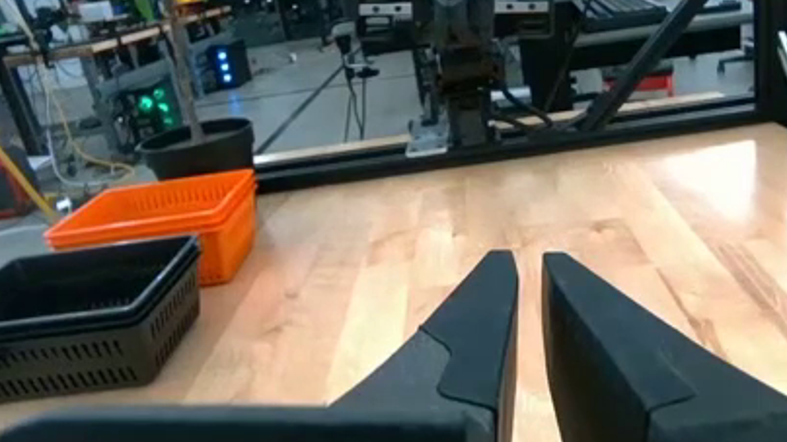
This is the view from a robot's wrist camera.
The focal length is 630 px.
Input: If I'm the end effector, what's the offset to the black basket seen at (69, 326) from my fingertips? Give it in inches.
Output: left by 10.3 inches, down by 6.7 inches, forward by 9.5 inches
